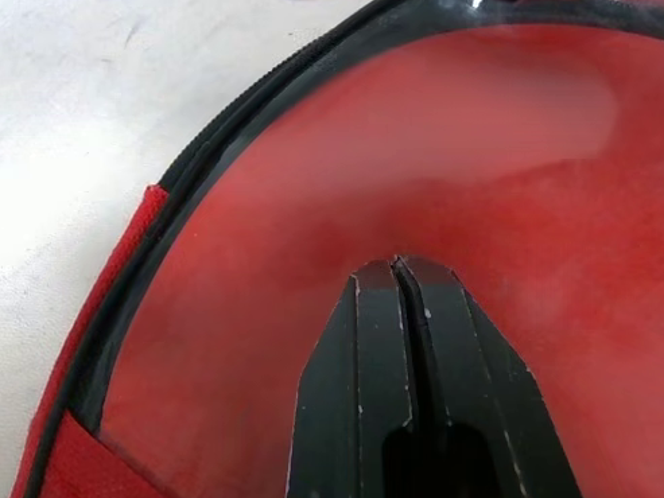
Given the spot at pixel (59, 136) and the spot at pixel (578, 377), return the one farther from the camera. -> The spot at pixel (59, 136) sits farther back.
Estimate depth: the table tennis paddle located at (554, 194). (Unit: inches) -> It's roughly 4.2 inches from the lens.
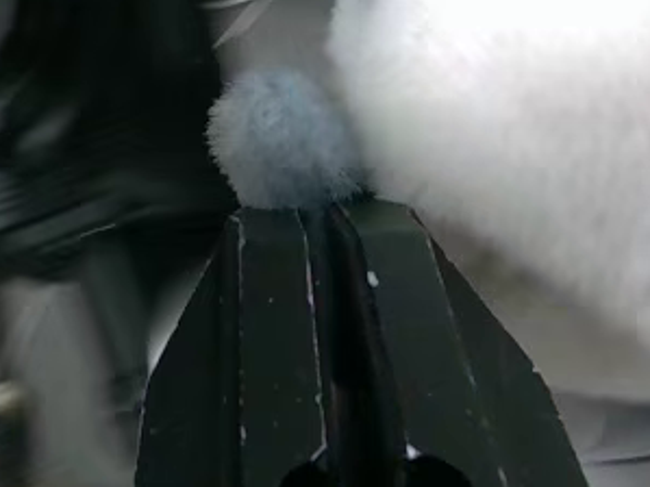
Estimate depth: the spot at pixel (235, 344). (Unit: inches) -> It's roughly 2.8 inches from the lens.
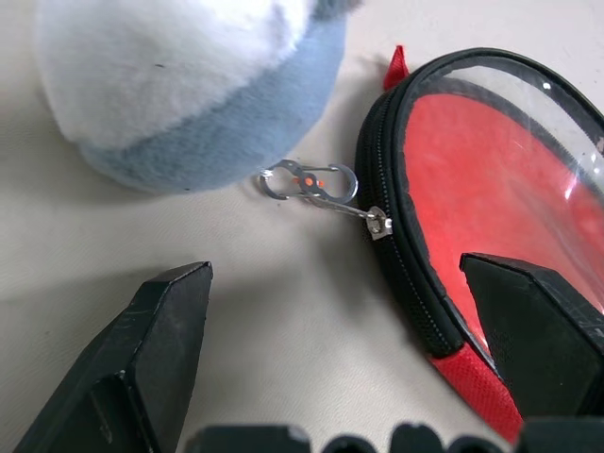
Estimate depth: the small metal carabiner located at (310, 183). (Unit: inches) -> It's roughly 5.5 inches from the lens.
